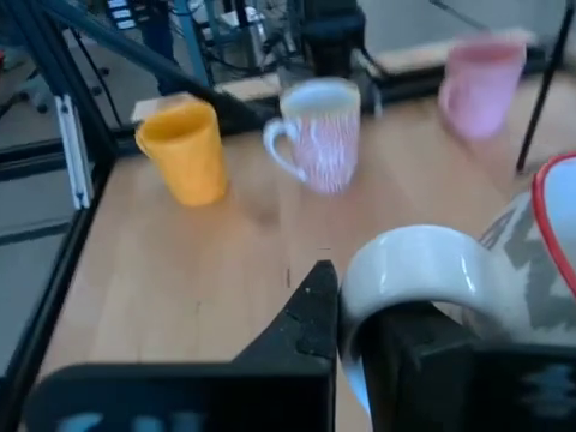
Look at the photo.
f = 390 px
(1) Say whether the spot at pixel (413, 60) sits closer to the lens than the spot at pixel (40, 95) does.
Solution: Yes
(2) What distance separates the spot at pixel (346, 21) from the camera? A rough figure will do. Answer in a sentence.
Solution: The camera is 0.50m from the spot at pixel (346, 21).
(3) What's the spatial distance between the spot at pixel (71, 319) and the spot at pixel (40, 95)? A rough figure will do. Tell me briefly.
Solution: Around 3.22m, point to point.
(4) Identify whichever of the spot at pixel (256, 204) and the spot at pixel (71, 319) lies farther from the camera. Answer in a sentence.
Solution: That's the spot at pixel (256, 204).
(5) The spot at pixel (167, 189): less than 0.2m from camera?
Solution: No
(6) What distance separates the spot at pixel (165, 61) from the camera? A rough figure will do. Tell me briefly.
Solution: Approximately 0.51m.
